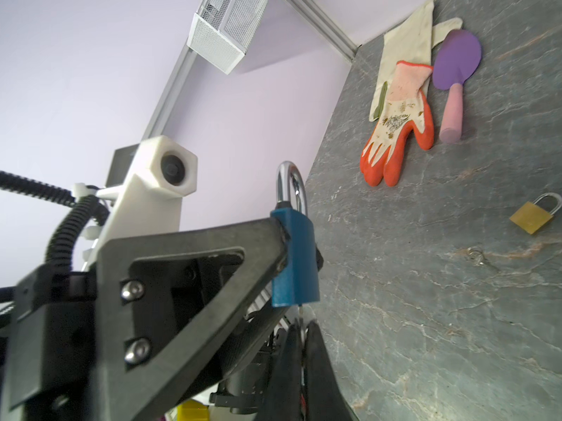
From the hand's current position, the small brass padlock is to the right.
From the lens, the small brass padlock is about 0.239 meters away.
